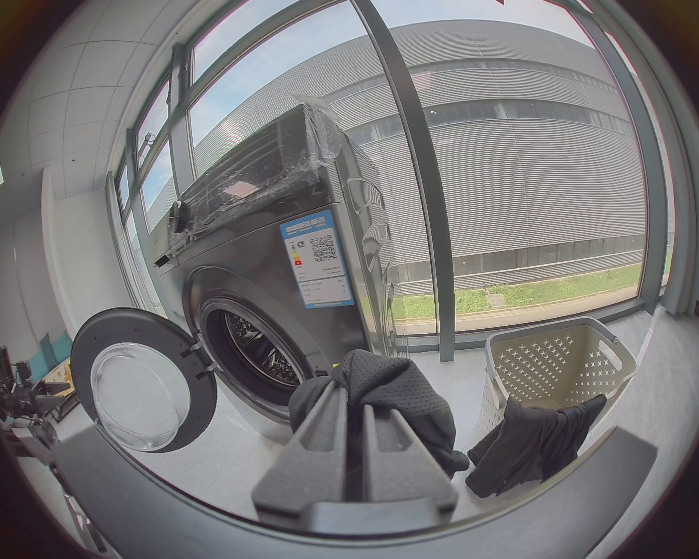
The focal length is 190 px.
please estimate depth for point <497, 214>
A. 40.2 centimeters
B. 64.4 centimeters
B.

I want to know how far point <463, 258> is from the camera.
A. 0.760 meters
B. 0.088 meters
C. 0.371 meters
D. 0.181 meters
A.

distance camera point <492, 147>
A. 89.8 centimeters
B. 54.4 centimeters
B.

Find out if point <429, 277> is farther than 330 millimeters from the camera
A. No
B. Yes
B.

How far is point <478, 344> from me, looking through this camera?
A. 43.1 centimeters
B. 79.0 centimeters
B.

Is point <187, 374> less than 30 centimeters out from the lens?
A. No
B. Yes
A.

